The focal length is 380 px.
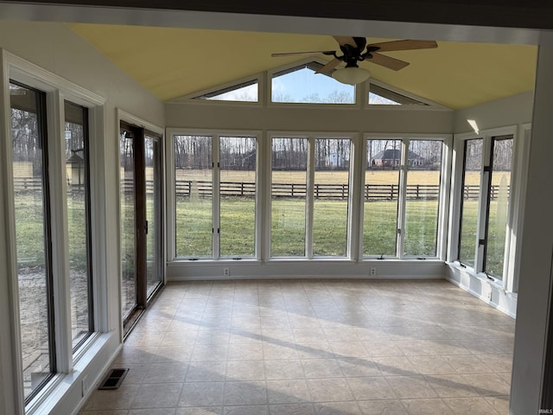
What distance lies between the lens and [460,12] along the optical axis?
131 centimetres

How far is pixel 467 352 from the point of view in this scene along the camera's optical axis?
347 cm

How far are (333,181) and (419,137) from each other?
4.67 feet

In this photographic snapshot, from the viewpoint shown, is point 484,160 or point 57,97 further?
point 484,160

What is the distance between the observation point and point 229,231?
221 inches

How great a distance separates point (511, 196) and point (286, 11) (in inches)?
163

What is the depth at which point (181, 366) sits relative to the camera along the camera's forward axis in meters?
3.15

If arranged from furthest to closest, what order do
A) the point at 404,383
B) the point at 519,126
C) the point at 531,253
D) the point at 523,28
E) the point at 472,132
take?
the point at 472,132 > the point at 519,126 > the point at 404,383 > the point at 531,253 > the point at 523,28

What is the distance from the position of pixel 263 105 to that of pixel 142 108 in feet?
6.04

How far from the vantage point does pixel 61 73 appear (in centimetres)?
234

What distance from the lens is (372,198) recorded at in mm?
5680

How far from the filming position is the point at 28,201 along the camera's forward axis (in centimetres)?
215

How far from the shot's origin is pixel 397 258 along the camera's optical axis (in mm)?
5816

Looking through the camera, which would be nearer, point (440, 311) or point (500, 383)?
point (500, 383)

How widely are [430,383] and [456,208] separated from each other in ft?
10.7

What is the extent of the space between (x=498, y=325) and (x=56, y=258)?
168 inches

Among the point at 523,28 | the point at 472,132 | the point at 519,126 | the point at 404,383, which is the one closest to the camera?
the point at 523,28

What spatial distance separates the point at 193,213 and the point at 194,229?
24cm

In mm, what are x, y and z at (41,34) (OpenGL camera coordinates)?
(-1303, 959, -2082)

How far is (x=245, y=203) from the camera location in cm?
556

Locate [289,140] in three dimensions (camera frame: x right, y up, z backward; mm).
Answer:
(196, 982, -5516)

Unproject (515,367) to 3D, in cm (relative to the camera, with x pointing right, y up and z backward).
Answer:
(131, -88, -206)
